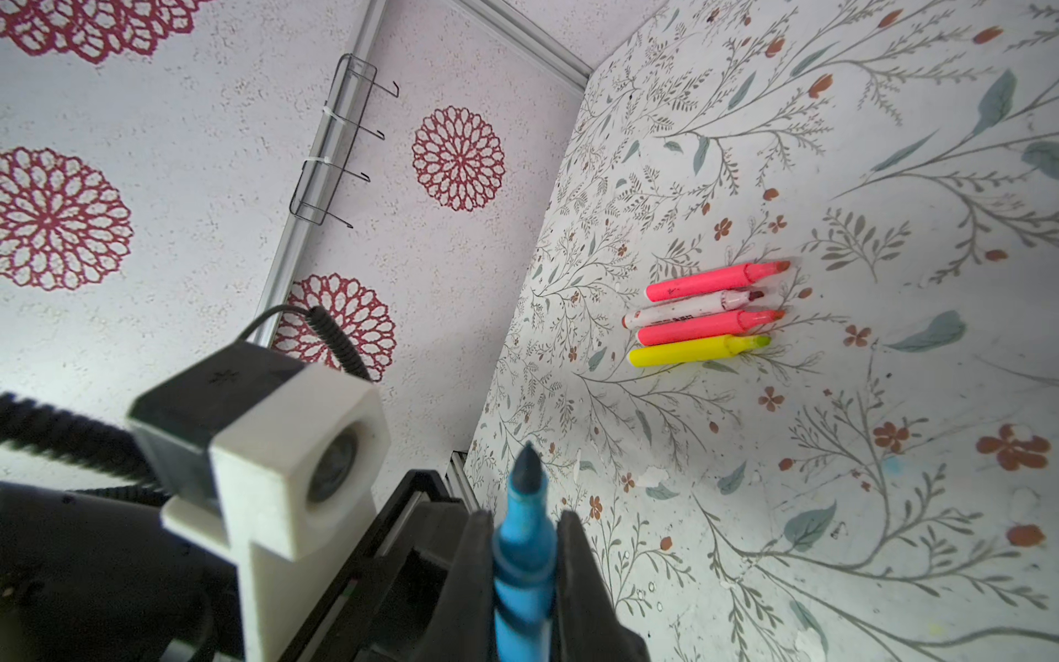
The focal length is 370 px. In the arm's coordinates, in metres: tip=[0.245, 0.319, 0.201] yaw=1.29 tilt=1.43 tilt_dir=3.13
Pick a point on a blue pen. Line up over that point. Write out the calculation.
Blue pen: at (524, 550)
Spot straight below the gripper: (522, 533)
Offset right in the image ≈ 0.017 m
Offset up in the image ≈ -0.010 m
Image right, in the arm's axes = (cos(yaw), sin(yaw)) = (cos(1.29), sin(1.29)) = (0.277, 0.961)
Image up, in the arm's axes = (-sin(yaw), cos(yaw)) = (-0.961, 0.277)
Move = offset right · image right + offset up · image up = 0.017 · (0.277, 0.961) + (-0.010) · (-0.961, 0.277) = (0.014, 0.014) m
Target = tip + move = (0.245, 0.319) + (0.014, 0.014) = (0.259, 0.333) m
Length of the move = √(0.014² + 0.014²) = 0.01980 m
Lined up already (within 0.02 m)? 0.01980 < 0.02, so yes
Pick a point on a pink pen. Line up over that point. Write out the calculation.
Pink pen: at (710, 280)
Spot straight below the gripper: (522, 533)
Offset right in the image ≈ 0.006 m
Offset up in the image ≈ 0.186 m
Image right, in the arm's axes = (cos(yaw), sin(yaw)) = (cos(1.29), sin(1.29)) = (0.277, 0.961)
Image up, in the arm's axes = (-sin(yaw), cos(yaw)) = (-0.961, 0.277)
Move = offset right · image right + offset up · image up = 0.006 · (0.277, 0.961) + 0.186 · (-0.961, 0.277) = (-0.177, 0.057) m
Target = tip + move = (0.245, 0.319) + (-0.177, 0.057) = (0.068, 0.376) m
Length of the move = √((-0.177)² + 0.057²) = 0.186 m
Lined up already (within 0.02 m)? 0.186 ≥ 0.02, so no
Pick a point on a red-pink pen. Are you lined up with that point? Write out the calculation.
Red-pink pen: at (702, 326)
Spot straight below the gripper: (522, 533)
Offset right in the image ≈ -0.016 m (measured parallel to the ground, though from here the point appears right of the landing spot)
Offset up in the image ≈ 0.159 m
Image right, in the arm's axes = (cos(yaw), sin(yaw)) = (cos(1.29), sin(1.29)) = (0.277, 0.961)
Image up, in the arm's axes = (-sin(yaw), cos(yaw)) = (-0.961, 0.277)
Move = offset right · image right + offset up · image up = -0.016 · (0.277, 0.961) + 0.159 · (-0.961, 0.277) = (-0.157, 0.029) m
Target = tip + move = (0.245, 0.319) + (-0.157, 0.029) = (0.088, 0.348) m
Length of the move = √((-0.157)² + 0.029²) = 0.160 m
Lined up (within 0.02 m)? 0.160 ≥ 0.02, so no
